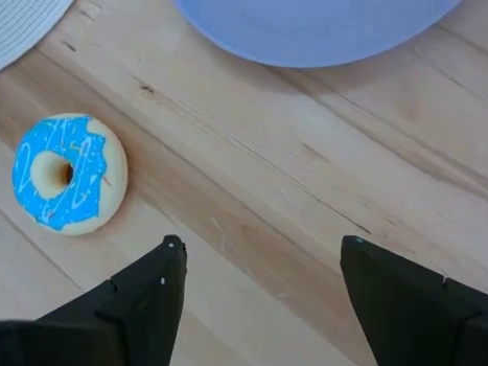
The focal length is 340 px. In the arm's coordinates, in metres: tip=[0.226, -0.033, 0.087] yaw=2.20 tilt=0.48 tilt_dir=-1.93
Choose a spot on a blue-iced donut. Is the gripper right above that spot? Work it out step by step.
Blue-iced donut: pixel (65, 173)
Spot straight below the gripper: (293, 228)
Offset right in the image: about -0.154 m
Offset up in the image: about 0.035 m
Image right, in the arm's axes = (cos(yaw), sin(yaw)) = (cos(2.20), sin(2.20)) = (-0.589, 0.808)
Image up, in the arm's axes = (-sin(yaw), cos(yaw)) = (-0.808, -0.589)
Move = offset right * image right + offset up * image up = -0.154 * (-0.589, 0.808) + 0.035 * (-0.808, -0.589) = (0.062, -0.145) m
New position = tip + move = (0.226, -0.033) + (0.062, -0.145) = (0.288, -0.178) m
Length of the move = sqrt(0.062^2 + (-0.145)^2) = 0.158 m
Lined up (within 0.02 m)? 0.158 >= 0.02, so no
